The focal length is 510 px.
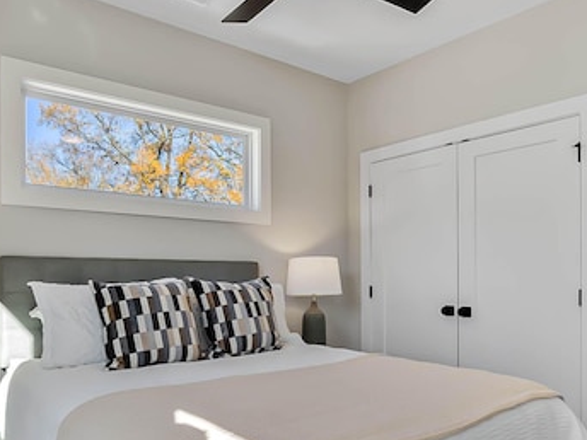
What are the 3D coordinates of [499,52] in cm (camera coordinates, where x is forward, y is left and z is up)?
(339, -132, 106)

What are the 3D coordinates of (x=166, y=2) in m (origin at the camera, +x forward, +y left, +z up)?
(3.20, 0.75, 1.26)

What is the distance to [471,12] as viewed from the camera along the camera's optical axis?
330cm

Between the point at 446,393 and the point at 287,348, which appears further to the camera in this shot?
the point at 287,348

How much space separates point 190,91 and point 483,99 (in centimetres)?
193

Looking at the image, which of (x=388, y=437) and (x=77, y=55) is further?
(x=77, y=55)

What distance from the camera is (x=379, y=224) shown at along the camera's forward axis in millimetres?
4067

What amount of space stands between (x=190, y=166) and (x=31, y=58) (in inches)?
42.2

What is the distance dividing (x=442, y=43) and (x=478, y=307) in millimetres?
1850

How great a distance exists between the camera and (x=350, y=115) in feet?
14.6

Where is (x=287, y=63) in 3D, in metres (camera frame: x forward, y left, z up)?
(4.05, 0.04, 1.17)

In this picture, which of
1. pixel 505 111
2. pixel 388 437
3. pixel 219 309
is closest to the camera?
pixel 388 437

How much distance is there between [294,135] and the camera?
405cm

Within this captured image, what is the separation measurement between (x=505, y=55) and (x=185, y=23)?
2.05 metres

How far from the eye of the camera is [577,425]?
1.81 m

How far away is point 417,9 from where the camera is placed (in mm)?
2468

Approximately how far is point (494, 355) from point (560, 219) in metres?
0.94

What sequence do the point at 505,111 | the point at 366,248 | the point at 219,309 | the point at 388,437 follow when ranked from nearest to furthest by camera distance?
1. the point at 388,437
2. the point at 219,309
3. the point at 505,111
4. the point at 366,248

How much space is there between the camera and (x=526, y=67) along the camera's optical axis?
324 cm

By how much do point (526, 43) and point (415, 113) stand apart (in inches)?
34.4

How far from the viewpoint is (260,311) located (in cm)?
283

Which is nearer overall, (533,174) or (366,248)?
(533,174)

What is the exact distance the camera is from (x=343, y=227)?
170 inches
